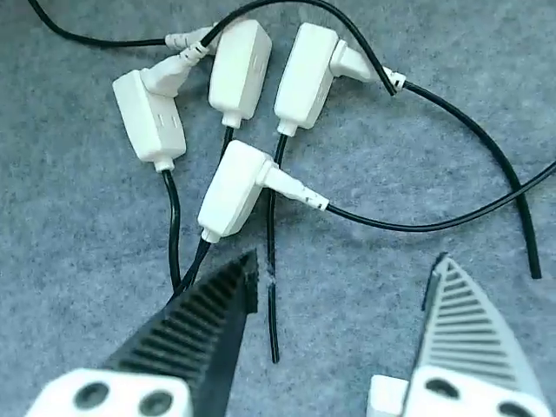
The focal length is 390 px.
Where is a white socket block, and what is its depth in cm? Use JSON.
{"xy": [306, 82], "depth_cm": 20.2}
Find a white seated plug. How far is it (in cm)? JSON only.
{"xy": [248, 169], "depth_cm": 19.9}
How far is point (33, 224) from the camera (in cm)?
27.1
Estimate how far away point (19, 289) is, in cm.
27.2
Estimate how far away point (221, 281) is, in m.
0.11
